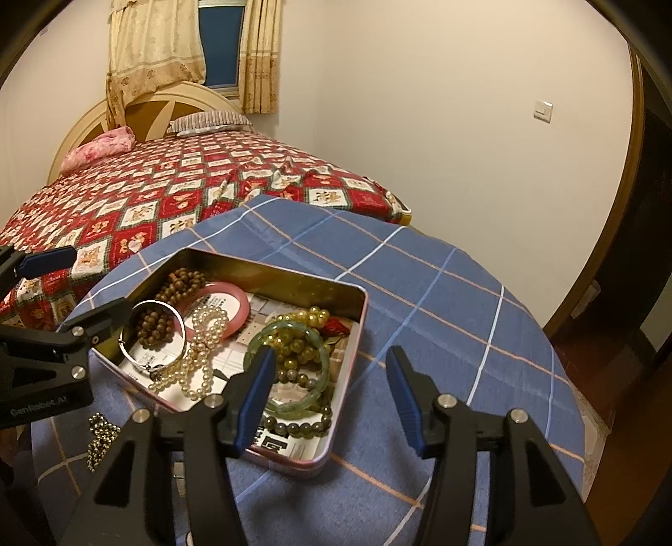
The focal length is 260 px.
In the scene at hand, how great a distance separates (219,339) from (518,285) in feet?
4.461

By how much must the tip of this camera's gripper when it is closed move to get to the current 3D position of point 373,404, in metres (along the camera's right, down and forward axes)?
(0.034, 0.055, 0.055)

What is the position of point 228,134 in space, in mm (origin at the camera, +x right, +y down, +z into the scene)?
(-652, -998, 1380)

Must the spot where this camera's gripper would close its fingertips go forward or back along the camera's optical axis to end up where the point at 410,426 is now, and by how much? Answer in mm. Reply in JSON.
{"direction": "back", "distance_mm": 53}

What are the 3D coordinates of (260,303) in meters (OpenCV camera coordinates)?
(-0.069, 0.017, 0.255)

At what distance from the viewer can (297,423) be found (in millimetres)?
163

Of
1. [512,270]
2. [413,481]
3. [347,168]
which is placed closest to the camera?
[413,481]

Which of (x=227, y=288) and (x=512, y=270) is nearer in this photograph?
(x=227, y=288)

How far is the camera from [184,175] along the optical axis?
610 mm

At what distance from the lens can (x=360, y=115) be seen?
64.34 inches

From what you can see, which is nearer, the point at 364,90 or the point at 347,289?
the point at 347,289

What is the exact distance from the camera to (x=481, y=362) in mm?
216

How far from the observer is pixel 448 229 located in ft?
4.466

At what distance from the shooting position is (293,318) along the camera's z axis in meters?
0.193

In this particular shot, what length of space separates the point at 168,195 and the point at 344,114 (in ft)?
6.178

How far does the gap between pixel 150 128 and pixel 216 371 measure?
2.276 metres

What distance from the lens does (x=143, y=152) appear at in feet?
3.549

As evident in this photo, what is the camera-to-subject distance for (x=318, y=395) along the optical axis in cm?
16.7

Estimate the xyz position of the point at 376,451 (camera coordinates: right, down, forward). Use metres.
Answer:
(0.034, 0.117, 0.153)

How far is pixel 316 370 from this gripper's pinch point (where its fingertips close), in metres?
0.079

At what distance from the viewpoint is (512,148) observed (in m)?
0.840

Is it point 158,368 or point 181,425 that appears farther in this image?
point 158,368

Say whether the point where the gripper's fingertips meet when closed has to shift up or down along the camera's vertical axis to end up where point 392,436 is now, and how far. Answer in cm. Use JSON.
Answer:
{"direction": "down", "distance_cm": 7.4}

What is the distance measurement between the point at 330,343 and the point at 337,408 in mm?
93

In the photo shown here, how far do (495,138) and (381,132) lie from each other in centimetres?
86.2

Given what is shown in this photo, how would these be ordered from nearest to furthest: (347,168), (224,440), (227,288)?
(224,440) → (227,288) → (347,168)

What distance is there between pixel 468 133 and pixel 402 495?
1455 mm
